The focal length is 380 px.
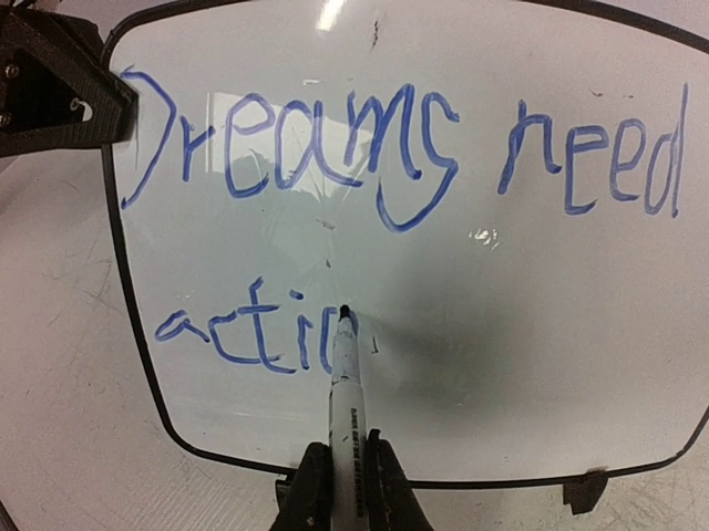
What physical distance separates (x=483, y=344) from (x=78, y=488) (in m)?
0.26

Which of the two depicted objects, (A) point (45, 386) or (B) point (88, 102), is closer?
(B) point (88, 102)

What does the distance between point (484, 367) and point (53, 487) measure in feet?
0.91

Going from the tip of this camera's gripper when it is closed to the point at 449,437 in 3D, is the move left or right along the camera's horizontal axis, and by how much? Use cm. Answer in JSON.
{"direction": "right", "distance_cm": 4.2}

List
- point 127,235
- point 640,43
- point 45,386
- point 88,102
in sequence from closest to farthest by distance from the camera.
point 640,43, point 88,102, point 127,235, point 45,386

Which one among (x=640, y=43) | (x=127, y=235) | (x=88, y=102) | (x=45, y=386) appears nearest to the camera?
(x=640, y=43)

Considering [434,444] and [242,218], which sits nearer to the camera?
[242,218]

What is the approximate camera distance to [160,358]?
0.16 metres

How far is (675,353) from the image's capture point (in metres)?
0.12

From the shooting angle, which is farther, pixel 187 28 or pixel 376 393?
pixel 376 393

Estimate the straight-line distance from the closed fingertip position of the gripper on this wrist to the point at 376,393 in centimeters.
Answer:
5.2

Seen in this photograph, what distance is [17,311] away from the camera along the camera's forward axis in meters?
0.26

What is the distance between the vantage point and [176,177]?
125 millimetres

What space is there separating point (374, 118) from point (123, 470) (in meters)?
0.24

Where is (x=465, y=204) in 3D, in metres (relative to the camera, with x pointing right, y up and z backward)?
(0.037, 0.020, -0.115)

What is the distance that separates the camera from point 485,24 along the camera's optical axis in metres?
0.09

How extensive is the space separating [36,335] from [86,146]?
0.23 metres

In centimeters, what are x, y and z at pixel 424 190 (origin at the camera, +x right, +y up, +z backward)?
(2.4, 2.3, -11.5)

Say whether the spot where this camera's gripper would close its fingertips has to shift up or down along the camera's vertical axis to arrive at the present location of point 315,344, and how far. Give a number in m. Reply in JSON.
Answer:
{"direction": "up", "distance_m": 0.022}

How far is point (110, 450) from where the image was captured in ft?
0.64

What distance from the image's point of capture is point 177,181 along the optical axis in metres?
0.12

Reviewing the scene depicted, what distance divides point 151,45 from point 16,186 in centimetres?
45.4

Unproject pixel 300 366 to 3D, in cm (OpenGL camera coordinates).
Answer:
(-1.8, -3.9, -14.5)

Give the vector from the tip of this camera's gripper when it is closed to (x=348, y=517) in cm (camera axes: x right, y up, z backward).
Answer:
(-0.2, -0.2, 2.4)

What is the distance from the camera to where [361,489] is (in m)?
0.07

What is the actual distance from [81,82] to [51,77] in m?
0.04

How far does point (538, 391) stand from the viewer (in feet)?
0.45
